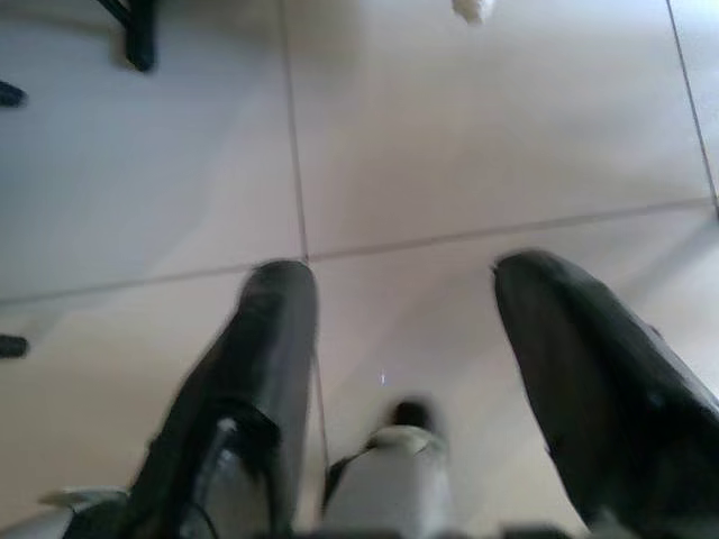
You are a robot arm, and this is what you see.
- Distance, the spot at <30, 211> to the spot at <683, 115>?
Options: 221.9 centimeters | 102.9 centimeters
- 102.9 centimeters
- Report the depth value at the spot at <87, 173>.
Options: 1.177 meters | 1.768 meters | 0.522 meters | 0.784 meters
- 0.784 meters
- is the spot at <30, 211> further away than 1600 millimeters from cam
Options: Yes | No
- No
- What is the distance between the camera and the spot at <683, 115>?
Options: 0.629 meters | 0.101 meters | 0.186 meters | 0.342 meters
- 0.629 meters
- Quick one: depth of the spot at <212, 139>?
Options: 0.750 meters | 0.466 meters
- 0.750 meters
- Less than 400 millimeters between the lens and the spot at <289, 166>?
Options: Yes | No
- No
